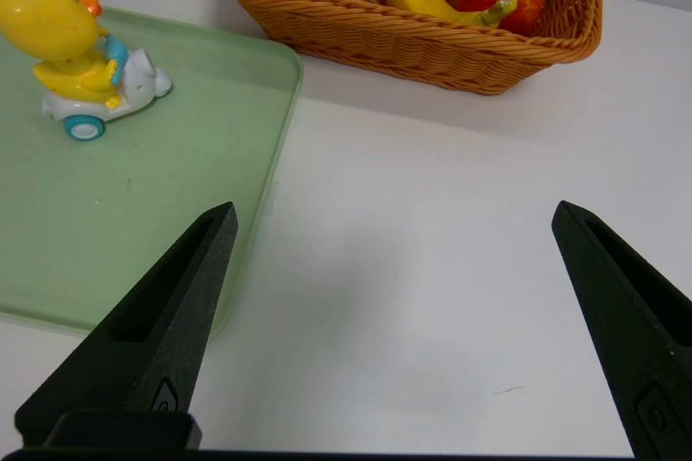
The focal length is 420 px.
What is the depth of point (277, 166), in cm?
33.0
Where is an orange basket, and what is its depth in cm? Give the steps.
Location: (409, 45)
Edges: (293, 47), (596, 47)
Apparent size = 596 - 293 = 303 px
Actual size ≈ 23.7 cm
Depth = focal length * actual size / apparent size = 420 * 23.7 / 303 = 32.9 cm
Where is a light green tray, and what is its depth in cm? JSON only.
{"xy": [68, 210], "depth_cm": 30.4}
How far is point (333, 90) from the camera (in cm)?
36.1
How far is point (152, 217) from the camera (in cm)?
30.6
